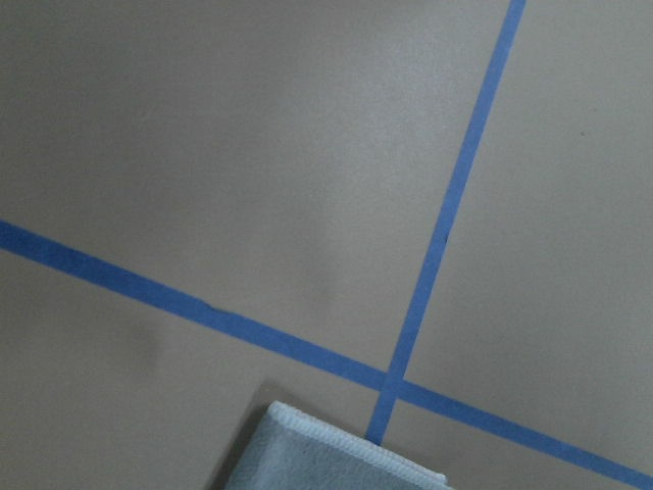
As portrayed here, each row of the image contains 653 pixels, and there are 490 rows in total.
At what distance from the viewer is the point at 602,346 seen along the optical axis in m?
0.29

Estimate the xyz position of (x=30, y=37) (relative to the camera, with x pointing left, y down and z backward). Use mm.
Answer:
(119, -84, -189)

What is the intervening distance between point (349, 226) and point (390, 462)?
119mm

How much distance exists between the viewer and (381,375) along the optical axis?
0.785ft

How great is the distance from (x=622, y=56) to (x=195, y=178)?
0.951ft

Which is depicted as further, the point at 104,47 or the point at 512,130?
the point at 512,130

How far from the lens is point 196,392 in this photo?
20.7 cm

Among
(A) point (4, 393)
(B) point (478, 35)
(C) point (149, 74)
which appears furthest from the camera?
(B) point (478, 35)

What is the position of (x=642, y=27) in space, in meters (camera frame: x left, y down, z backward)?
(-0.215, -0.150, -0.320)

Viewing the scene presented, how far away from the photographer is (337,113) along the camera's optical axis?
23.6 cm

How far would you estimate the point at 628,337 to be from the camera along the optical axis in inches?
11.94

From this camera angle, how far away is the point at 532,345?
0.28 meters

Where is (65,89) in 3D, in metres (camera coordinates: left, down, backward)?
(0.107, -0.065, -0.193)

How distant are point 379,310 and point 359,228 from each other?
43 millimetres

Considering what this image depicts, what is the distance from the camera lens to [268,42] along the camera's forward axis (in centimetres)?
22.5

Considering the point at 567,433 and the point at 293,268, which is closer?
the point at 293,268

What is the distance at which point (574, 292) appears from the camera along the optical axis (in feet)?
0.95

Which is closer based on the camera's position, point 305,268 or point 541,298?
point 305,268

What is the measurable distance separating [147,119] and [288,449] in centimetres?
16.0

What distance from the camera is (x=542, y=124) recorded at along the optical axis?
28.4 cm

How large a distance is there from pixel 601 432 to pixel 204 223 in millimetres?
270

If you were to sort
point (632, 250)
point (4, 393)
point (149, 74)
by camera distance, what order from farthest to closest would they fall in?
point (632, 250), point (149, 74), point (4, 393)
